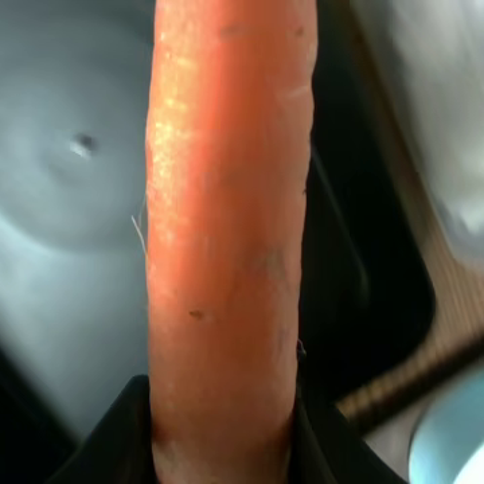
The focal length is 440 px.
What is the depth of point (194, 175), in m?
0.066
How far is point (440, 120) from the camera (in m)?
0.180
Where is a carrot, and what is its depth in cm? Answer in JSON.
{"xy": [230, 105], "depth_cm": 6.4}
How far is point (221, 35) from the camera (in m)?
0.064
